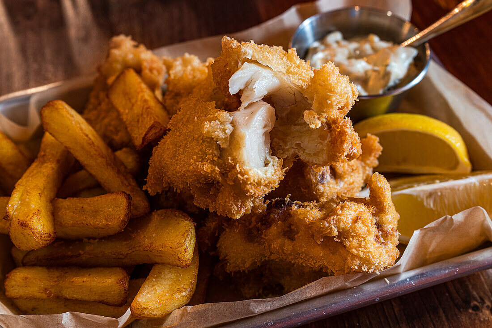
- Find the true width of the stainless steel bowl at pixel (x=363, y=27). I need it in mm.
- About 65 millimetres.
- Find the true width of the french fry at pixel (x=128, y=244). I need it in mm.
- About 17 millimetres.
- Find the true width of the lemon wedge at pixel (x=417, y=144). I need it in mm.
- About 28 millimetres.
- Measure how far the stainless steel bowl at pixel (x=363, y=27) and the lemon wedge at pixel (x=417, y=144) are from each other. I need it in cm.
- About 8.5 centimetres.
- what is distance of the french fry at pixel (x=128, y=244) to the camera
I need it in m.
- About 0.198 metres.
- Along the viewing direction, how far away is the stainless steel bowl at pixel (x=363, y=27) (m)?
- About 0.303 metres.
